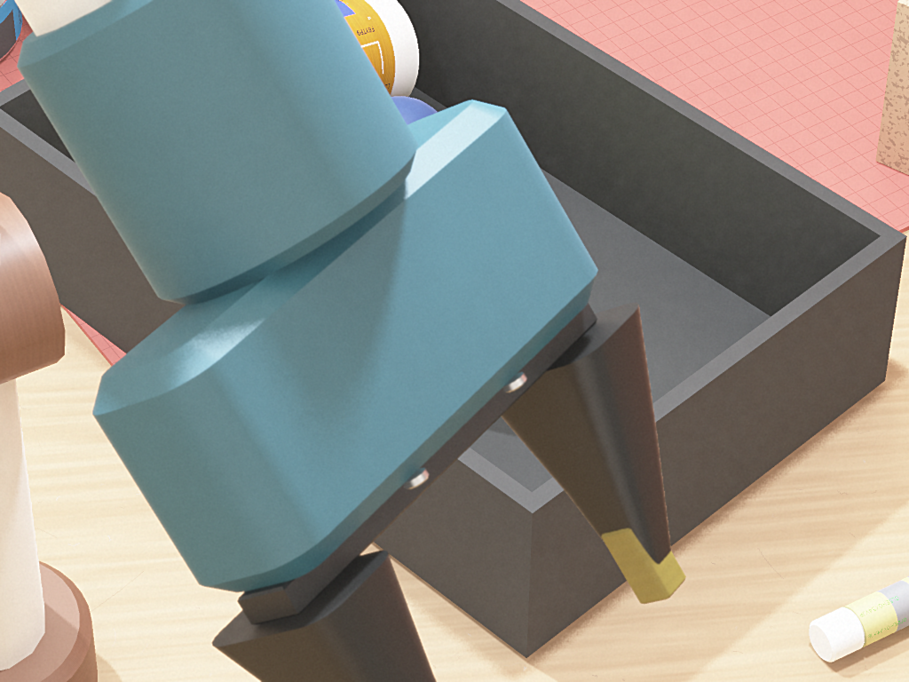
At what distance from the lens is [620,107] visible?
1.200 m

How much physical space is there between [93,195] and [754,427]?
26.1 centimetres

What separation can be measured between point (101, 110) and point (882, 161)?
779 millimetres

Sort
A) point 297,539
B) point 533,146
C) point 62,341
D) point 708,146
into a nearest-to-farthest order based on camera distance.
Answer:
point 297,539, point 62,341, point 708,146, point 533,146

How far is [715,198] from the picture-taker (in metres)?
1.185

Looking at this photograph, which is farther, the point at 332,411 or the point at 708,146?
the point at 708,146

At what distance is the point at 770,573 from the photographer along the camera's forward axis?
1.107 metres

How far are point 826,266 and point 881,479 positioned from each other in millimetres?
84

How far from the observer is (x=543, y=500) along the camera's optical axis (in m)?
1.026

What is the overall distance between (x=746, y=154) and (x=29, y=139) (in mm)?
274

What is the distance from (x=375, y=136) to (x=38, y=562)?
0.516m

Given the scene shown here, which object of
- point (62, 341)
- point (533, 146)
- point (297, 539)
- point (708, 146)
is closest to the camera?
point (297, 539)

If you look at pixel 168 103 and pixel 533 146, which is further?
pixel 533 146

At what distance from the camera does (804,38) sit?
133.1 centimetres

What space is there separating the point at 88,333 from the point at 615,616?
0.247 meters

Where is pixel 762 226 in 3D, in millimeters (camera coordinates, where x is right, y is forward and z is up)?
(119, 1173, 44)

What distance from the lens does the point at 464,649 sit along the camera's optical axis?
1.079 metres

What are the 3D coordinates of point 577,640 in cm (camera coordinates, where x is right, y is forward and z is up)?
(4.4, 108.2, -10.7)

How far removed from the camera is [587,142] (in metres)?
1.229

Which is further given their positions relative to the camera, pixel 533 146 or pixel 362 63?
pixel 533 146

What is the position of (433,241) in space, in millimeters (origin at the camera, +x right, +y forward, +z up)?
(-4, 558, 18)

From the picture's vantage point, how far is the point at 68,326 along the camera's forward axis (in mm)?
1197

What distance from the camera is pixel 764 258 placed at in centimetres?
118.2
